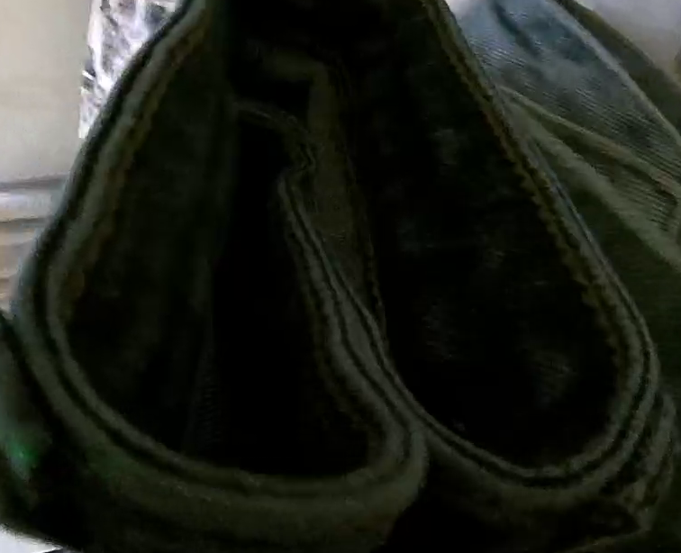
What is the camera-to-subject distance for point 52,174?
5.746ft

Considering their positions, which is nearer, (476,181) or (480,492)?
(480,492)

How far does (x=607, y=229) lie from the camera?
0.124 m

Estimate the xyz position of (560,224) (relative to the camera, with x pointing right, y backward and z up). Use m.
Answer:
(0.030, -0.071, 0.007)

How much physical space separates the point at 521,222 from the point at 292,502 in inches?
2.01

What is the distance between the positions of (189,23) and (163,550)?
2.49 inches

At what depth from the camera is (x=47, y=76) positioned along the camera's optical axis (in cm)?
144.3

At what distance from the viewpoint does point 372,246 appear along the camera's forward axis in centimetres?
9.7

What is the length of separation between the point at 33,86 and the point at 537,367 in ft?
5.879

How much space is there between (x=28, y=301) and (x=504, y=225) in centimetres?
6.3

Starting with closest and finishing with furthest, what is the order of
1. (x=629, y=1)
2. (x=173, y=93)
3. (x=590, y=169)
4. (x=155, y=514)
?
(x=155, y=514)
(x=173, y=93)
(x=590, y=169)
(x=629, y=1)

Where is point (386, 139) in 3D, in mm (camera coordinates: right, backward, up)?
(8, -95, 24)

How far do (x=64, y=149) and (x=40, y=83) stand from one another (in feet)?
0.979

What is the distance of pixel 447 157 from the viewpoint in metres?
0.085

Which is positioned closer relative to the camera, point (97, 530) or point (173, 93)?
point (97, 530)

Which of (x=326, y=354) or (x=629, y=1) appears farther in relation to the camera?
(x=629, y=1)

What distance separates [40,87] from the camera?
57.53 inches

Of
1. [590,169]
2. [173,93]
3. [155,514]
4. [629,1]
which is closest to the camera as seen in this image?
[155,514]

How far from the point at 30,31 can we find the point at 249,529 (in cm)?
170.1

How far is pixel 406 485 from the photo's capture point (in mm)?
48

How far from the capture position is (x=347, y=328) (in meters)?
0.066

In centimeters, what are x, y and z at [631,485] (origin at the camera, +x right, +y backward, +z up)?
(3.2, -5.0, -2.2)

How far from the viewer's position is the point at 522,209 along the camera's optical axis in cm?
7.5
